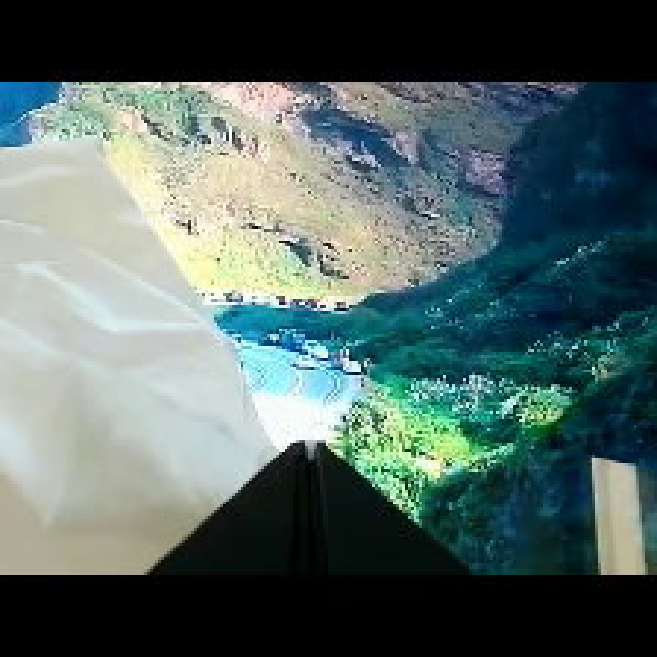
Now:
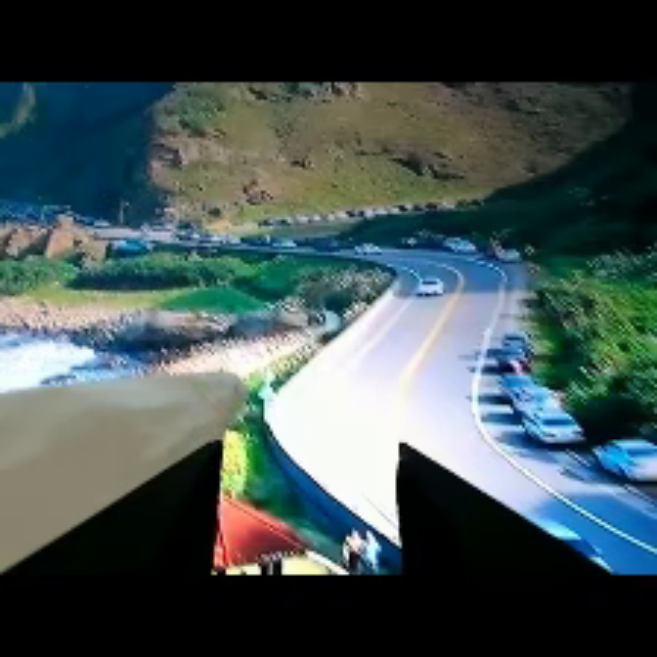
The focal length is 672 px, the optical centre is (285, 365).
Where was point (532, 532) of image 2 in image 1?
on the gripper
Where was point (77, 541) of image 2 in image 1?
on the gripper
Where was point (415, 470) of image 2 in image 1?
on the gripper
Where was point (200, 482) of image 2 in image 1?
on the gripper
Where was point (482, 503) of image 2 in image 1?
on the gripper
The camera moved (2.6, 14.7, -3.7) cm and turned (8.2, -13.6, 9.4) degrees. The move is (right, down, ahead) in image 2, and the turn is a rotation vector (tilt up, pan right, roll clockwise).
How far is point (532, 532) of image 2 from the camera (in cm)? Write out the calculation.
Match in image 1: it moves with the camera, so can't triangulate
Estimated depth ≈ 11.7 cm
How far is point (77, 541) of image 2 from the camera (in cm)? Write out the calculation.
Match in image 1: it moves with the camera, so can't triangulate
Estimated depth ≈ 11.0 cm
